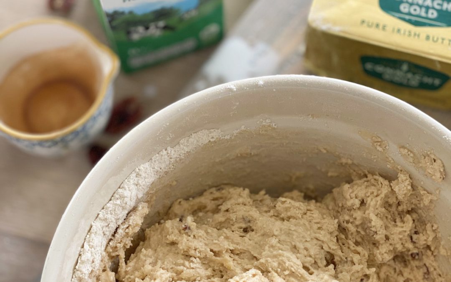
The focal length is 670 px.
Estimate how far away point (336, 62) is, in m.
0.441
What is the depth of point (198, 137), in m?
0.361
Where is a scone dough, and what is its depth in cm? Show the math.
Pixel: (292, 237)
Edge pixels: (103, 273), (436, 227)
Apparent size = √((436 − 103)² + (273 − 227)²) = 336 px
Real size ≈ 18.5 cm
Depth = focal length × real size ÷ apparent size = 670 × 18.5 ÷ 336 = 36.9 cm
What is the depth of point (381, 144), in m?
0.356
